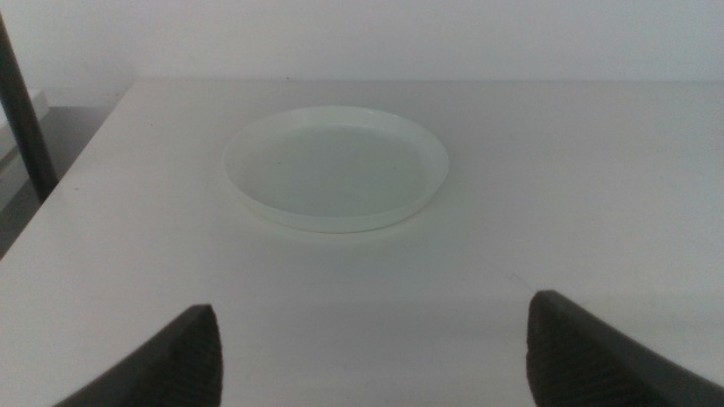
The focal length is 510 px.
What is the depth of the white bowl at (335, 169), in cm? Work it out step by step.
Physical span ≈ 18.0 cm
Edge pixels: (225, 169), (447, 169)
Span in pixels = 447 − 225 = 222 px
Depth = focal length × physical span ÷ span in pixels = 510 × 18.0 ÷ 222 = 41.4 cm
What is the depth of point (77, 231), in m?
0.360
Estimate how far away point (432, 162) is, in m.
0.438
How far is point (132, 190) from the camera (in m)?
0.404
